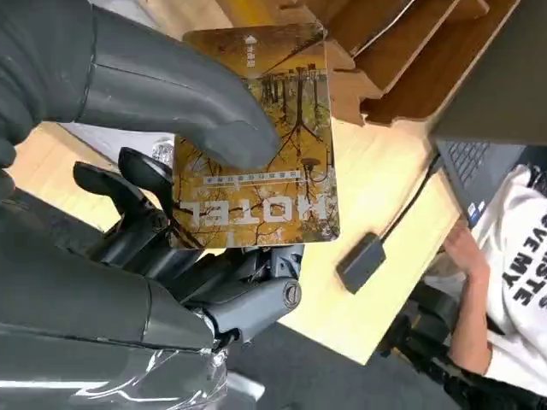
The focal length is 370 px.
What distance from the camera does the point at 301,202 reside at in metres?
0.119

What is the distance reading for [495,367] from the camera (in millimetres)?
928

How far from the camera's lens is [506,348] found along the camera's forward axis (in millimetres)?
919

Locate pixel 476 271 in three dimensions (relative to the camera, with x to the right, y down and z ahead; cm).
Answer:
(47.9, 15.7, 87.2)

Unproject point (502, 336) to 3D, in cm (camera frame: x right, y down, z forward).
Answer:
(58.2, 33.7, 93.8)

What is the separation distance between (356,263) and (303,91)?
0.422 meters

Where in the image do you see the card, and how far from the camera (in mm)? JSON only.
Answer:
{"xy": [282, 205], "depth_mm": 119}

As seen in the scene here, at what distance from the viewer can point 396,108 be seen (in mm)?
290

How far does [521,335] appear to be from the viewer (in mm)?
914

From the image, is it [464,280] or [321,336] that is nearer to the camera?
[321,336]

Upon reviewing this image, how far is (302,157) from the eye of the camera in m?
0.119

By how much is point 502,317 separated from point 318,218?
1030 mm

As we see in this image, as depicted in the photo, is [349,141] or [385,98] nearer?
[385,98]

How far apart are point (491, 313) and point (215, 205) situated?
1.042m

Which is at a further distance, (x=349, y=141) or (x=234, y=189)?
(x=349, y=141)

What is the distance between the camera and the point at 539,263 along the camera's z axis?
35.75 inches

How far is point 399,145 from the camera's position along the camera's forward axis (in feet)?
1.648

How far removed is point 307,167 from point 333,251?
39.6cm
